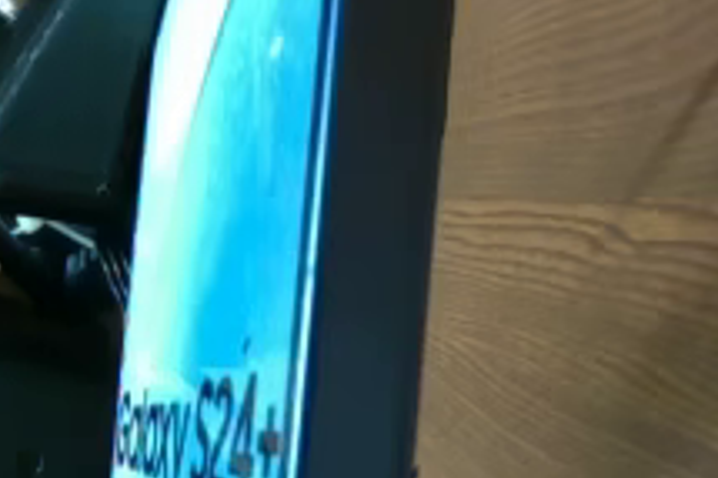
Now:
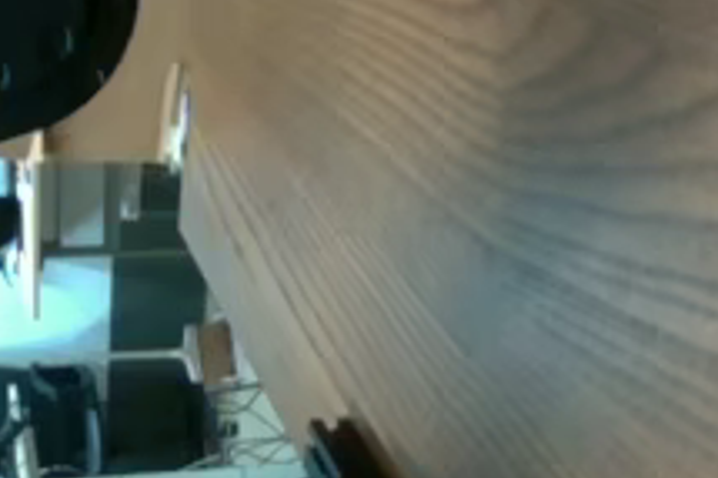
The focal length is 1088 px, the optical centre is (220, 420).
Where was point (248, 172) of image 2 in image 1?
out of view
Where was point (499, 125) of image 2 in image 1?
out of view
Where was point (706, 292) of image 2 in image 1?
out of view
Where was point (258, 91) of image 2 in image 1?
out of view
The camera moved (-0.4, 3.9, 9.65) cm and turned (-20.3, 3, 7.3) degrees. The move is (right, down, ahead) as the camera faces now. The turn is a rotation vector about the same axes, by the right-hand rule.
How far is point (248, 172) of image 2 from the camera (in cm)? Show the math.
Same point in image 1: out of view, so can't triangulate
Estimated depth ≈ 63.6 cm
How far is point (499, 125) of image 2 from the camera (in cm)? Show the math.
Same point in image 1: out of view, so can't triangulate
Estimated depth ≈ 35.3 cm
